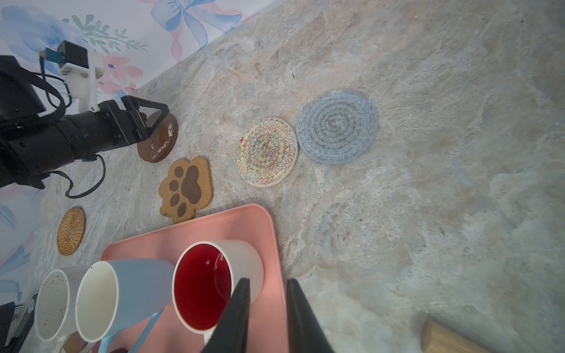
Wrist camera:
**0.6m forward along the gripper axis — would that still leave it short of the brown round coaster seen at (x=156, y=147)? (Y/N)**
N.

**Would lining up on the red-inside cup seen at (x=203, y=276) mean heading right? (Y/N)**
N.

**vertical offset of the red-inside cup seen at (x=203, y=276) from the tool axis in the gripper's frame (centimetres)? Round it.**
Down: 15cm.

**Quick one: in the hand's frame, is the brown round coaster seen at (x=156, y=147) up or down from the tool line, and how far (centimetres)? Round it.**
Down: 5cm.

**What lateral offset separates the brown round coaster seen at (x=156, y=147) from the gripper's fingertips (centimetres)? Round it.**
Left: 24cm.

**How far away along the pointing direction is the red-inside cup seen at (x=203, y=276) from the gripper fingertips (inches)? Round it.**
5in.

